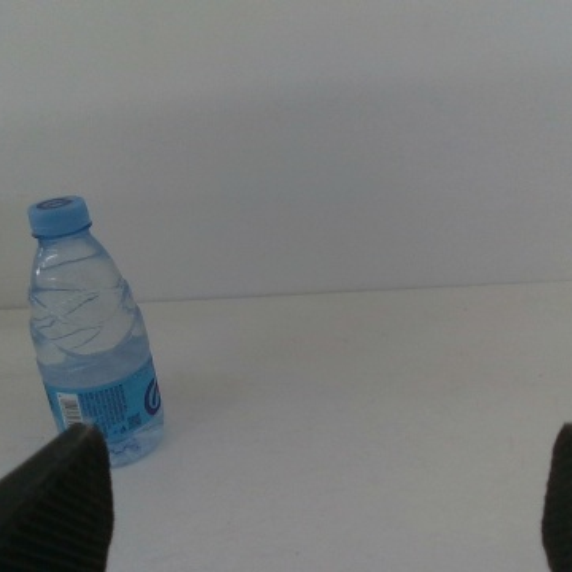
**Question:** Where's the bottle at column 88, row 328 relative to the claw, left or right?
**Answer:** left

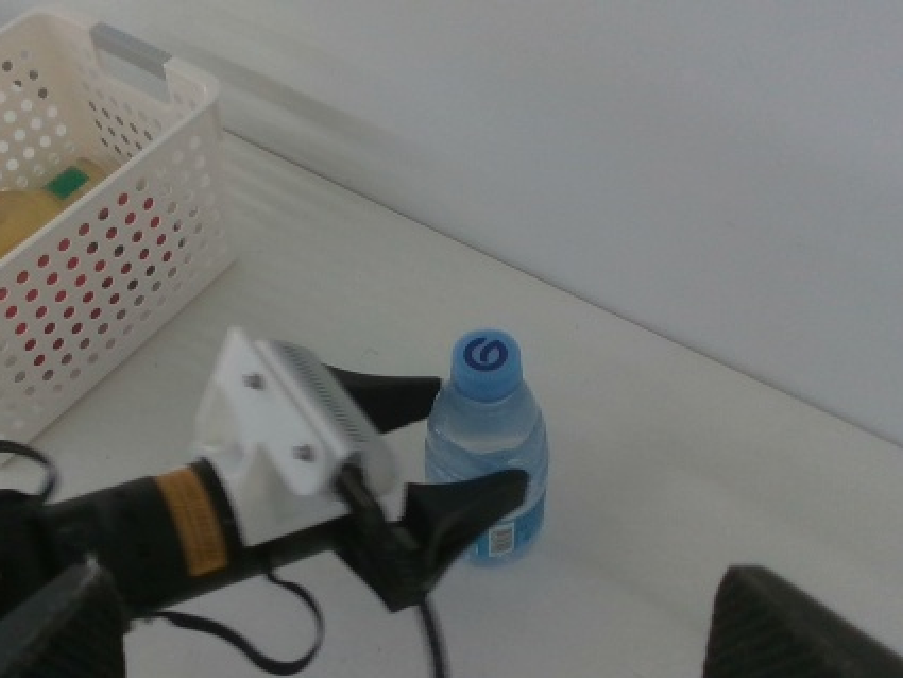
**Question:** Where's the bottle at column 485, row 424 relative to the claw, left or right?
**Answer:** right

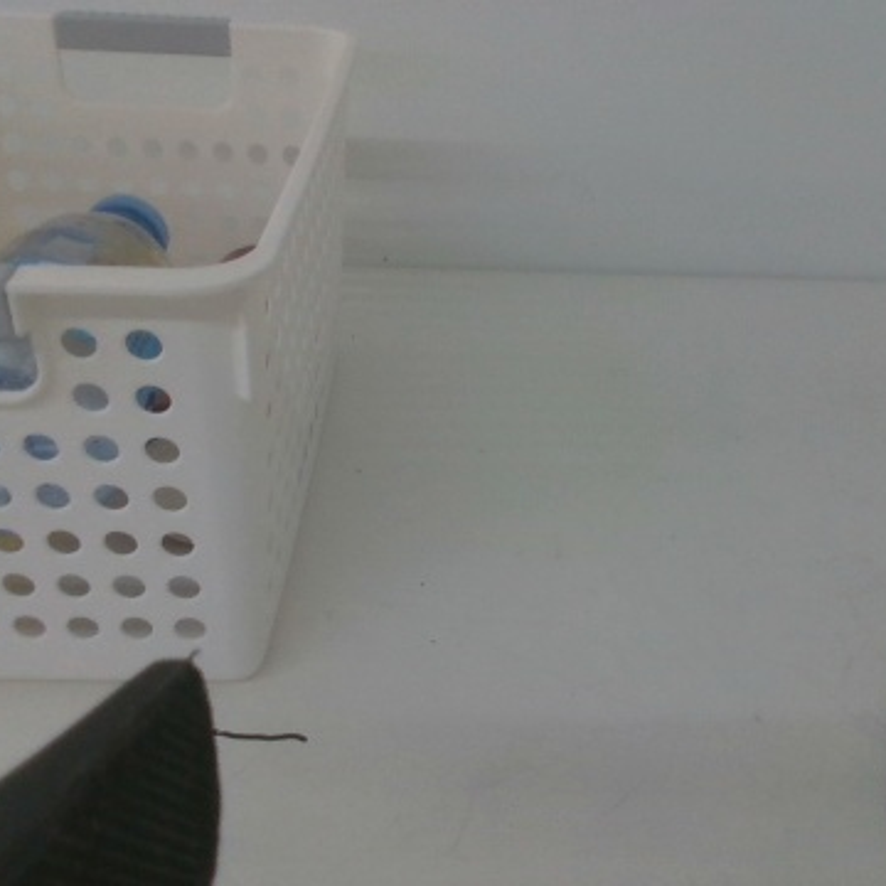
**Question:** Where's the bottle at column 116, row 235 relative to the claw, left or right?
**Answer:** left

